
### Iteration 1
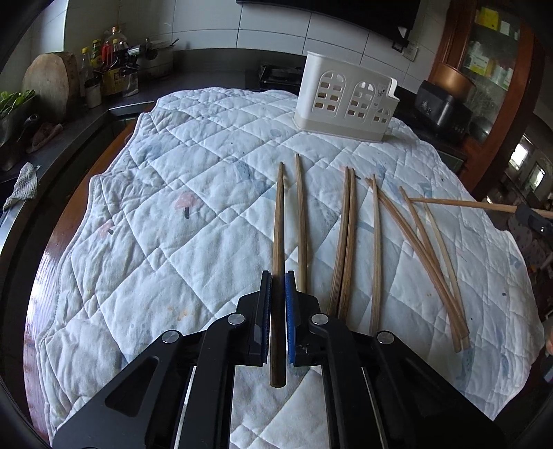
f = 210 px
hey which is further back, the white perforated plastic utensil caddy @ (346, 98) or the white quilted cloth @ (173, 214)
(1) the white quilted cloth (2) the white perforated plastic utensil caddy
2
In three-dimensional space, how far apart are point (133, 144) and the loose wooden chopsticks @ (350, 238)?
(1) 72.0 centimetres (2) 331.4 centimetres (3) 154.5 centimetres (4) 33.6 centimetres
4
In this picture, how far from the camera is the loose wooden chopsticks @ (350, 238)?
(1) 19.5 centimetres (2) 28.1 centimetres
1
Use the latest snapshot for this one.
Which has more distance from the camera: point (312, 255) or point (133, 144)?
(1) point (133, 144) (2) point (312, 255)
1

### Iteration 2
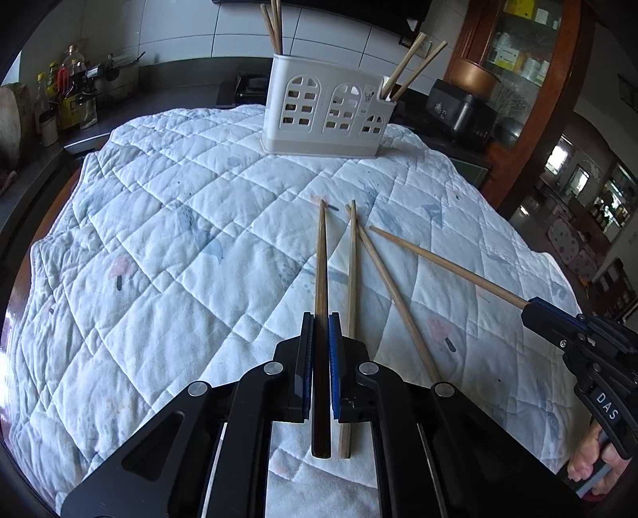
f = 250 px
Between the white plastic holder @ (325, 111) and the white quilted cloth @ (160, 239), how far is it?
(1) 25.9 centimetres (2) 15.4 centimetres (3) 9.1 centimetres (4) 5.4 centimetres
1
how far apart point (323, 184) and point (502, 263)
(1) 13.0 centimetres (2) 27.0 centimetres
2

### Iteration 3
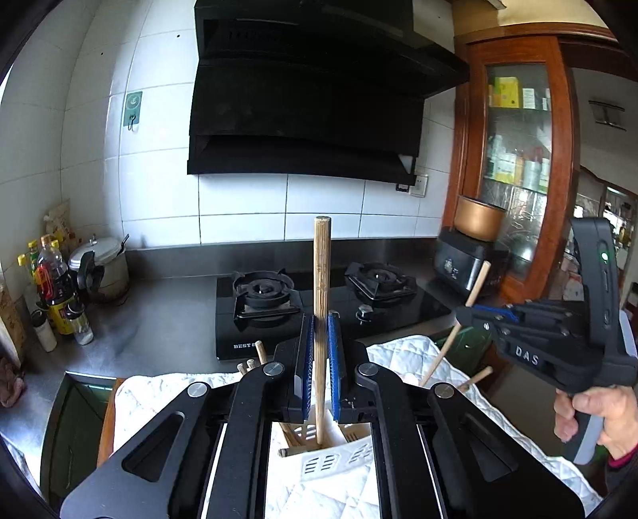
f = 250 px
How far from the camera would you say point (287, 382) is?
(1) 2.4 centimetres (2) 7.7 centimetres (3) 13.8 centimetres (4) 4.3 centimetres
2
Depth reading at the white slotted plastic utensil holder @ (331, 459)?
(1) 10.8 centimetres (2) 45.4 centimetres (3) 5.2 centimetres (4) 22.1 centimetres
4
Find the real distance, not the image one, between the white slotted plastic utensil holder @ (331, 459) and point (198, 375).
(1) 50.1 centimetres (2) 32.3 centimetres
2
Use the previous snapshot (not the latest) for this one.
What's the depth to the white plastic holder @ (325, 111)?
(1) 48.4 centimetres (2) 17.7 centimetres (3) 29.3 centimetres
3

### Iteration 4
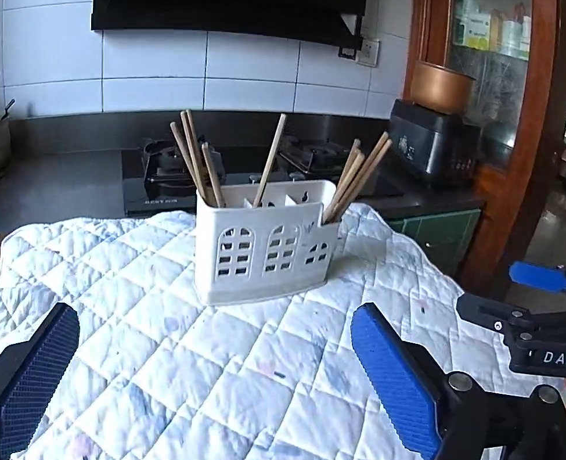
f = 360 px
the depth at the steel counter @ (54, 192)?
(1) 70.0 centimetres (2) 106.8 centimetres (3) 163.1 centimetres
1
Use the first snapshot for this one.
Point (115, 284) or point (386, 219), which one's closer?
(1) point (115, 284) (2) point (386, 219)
1

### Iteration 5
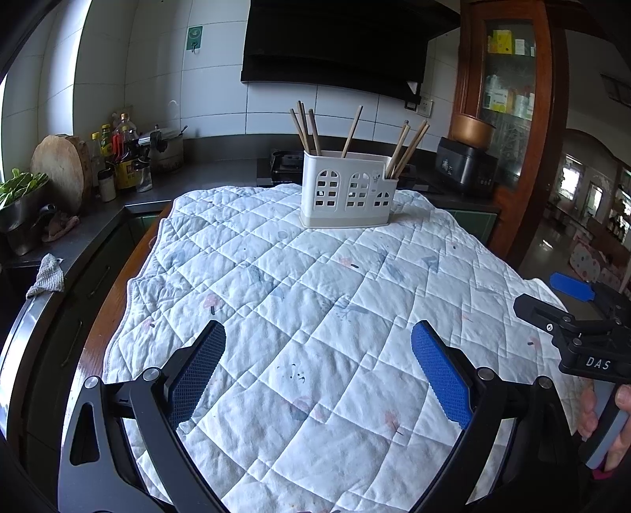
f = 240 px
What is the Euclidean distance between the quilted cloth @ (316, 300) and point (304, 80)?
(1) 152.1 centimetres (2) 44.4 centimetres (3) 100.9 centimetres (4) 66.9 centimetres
3
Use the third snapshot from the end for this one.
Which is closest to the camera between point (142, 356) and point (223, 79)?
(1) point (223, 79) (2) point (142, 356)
2
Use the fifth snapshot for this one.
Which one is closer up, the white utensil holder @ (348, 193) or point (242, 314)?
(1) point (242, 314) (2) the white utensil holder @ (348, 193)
1

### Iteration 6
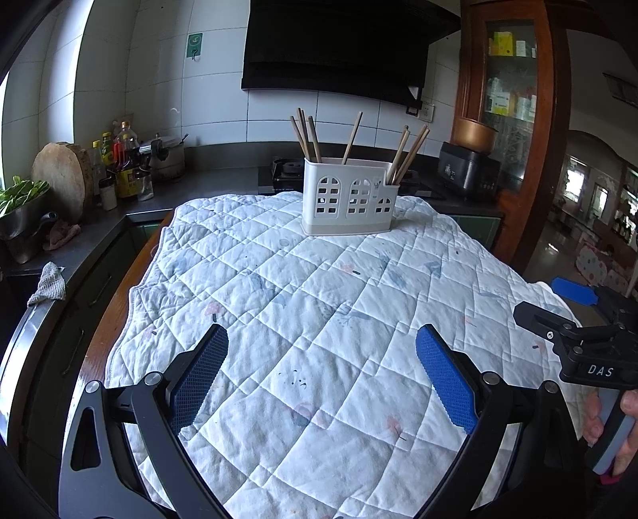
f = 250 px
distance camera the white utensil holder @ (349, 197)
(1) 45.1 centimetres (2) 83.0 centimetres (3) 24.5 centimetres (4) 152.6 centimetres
1
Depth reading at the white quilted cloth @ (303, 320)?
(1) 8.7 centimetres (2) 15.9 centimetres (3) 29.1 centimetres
3
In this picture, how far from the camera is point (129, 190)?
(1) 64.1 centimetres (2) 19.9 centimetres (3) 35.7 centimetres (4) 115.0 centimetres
1
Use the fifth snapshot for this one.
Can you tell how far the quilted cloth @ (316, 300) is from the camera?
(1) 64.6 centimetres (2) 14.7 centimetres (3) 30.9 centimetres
3
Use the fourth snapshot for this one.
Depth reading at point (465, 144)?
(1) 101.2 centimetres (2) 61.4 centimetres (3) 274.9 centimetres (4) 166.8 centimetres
1
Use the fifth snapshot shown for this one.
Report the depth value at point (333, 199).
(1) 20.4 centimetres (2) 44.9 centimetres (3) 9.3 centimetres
2
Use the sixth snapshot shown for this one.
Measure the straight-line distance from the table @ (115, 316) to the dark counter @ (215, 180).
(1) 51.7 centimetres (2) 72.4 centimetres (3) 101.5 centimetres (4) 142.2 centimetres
2
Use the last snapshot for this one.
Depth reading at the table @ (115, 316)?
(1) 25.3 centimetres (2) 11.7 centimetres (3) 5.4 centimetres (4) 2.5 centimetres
1
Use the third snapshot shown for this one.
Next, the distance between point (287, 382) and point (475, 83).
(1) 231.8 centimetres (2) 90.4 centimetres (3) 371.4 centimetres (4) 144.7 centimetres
4
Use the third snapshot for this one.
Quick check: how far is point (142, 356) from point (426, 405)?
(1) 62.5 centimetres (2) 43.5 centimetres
1
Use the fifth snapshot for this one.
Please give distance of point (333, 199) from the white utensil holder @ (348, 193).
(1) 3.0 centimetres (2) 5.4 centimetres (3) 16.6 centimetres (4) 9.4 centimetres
1
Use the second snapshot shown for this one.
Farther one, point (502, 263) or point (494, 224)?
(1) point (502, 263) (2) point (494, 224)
2
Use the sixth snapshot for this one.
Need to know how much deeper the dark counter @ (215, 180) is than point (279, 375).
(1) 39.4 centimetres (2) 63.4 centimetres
2
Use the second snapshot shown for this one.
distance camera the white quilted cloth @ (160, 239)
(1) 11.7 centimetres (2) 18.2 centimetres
2
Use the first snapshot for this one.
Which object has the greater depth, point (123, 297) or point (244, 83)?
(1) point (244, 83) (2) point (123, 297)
1
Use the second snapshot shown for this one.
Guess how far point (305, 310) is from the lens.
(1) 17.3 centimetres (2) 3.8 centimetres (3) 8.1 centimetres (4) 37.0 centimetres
1
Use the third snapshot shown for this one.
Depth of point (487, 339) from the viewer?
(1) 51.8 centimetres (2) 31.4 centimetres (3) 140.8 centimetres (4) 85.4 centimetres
4
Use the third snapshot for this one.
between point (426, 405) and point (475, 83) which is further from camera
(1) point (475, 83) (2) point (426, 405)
1
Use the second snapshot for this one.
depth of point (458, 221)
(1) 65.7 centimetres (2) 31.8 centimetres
2
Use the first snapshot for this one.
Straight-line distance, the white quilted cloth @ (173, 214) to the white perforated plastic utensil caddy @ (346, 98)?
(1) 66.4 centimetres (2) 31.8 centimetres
2
